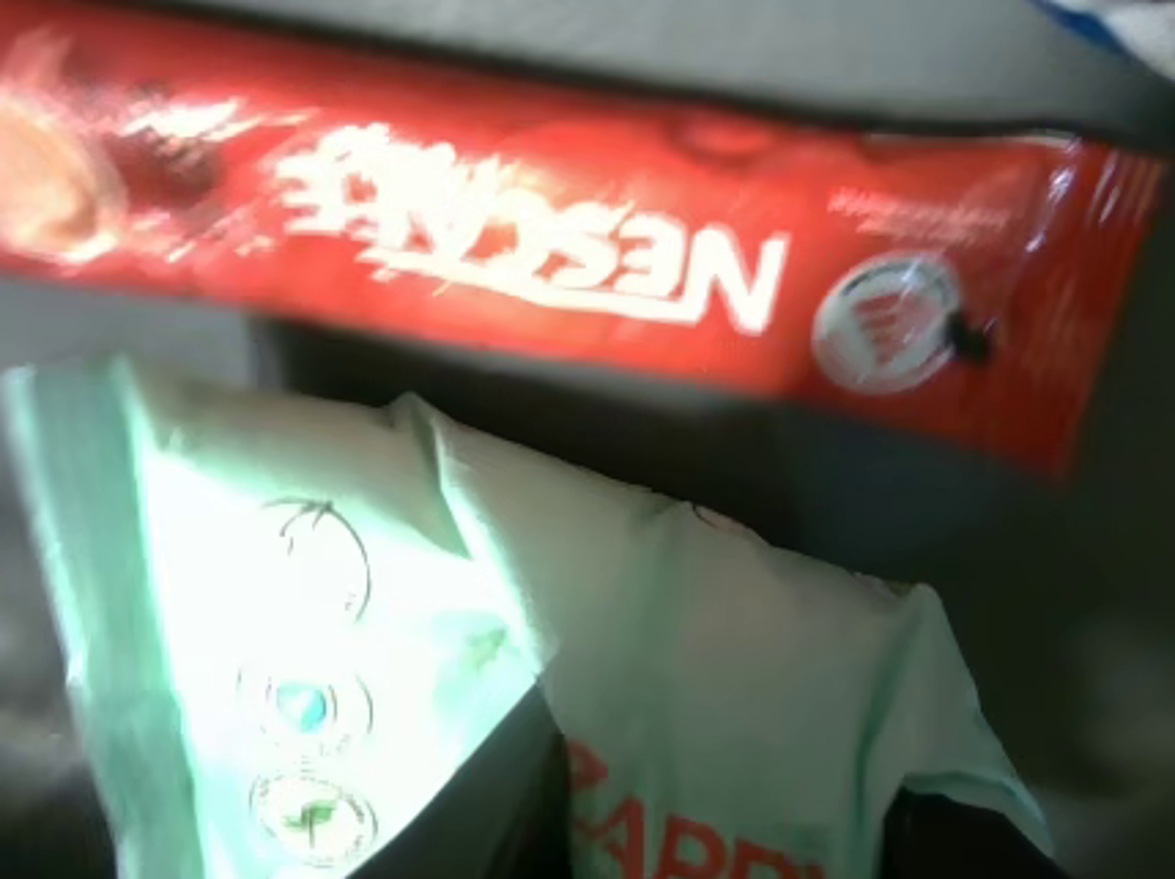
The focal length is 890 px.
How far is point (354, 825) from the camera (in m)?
0.10
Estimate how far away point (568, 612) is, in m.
0.08
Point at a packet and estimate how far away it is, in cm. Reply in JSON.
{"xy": [89, 143], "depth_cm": 8.1}
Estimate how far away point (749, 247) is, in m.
0.08
